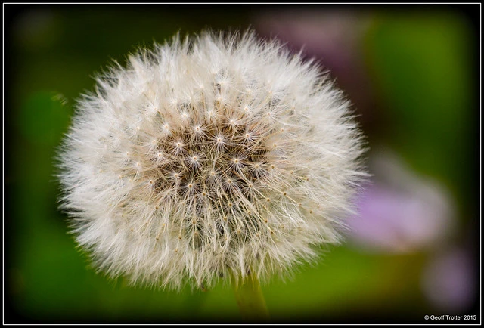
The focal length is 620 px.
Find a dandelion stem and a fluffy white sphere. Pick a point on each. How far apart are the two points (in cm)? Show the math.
Dandelion stem: at (251, 299), depth: about 9.3 cm
Fluffy white sphere: at (209, 162), depth: about 8.9 cm
Gap across the image: about 2.1 cm
Depth gap = 9.3 - 8.9 = 0.4 cm
Straight-line distance = sqrt(gap across the image^2 + depth gap^2) = sqrt(2.1^2 + 0.4^2) = 2.1 cm
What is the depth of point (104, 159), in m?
0.09
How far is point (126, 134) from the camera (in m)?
0.09
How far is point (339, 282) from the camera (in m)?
0.12
